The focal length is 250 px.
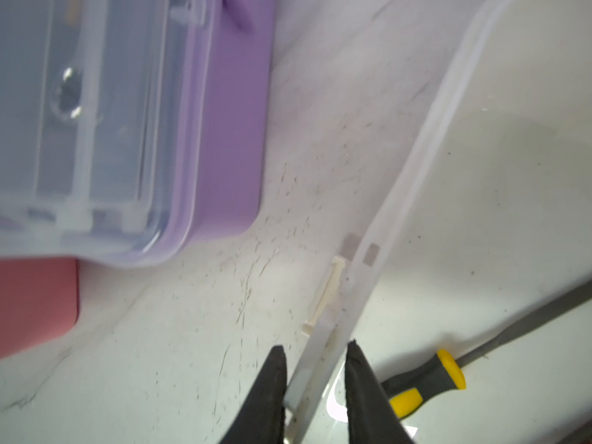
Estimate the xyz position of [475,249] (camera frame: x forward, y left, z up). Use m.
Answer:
(0.126, -0.095, -0.013)

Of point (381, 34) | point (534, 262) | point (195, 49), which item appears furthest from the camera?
point (381, 34)

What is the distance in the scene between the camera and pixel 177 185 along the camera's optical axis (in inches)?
3.87

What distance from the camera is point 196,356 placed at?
193 mm

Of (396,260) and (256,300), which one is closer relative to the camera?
(396,260)

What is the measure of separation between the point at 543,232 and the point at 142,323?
0.276 m

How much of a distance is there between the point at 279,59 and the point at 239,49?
0.164ft

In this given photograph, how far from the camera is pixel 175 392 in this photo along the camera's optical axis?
0.201 meters

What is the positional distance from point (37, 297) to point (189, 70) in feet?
0.727

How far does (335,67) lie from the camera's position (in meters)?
0.155

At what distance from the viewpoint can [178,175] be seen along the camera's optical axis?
3.85 inches

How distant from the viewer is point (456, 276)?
129mm

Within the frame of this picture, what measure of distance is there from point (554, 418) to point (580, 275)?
0.216ft

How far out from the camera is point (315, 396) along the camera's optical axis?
0.082 meters

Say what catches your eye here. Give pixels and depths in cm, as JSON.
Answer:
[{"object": "screwdriver", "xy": [427, 381], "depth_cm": 13.2}]

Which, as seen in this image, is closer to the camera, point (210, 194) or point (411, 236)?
point (210, 194)

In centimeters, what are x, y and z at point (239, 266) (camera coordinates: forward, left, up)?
(17.9, 3.9, -2.9)

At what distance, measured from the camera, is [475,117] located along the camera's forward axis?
12.7 centimetres
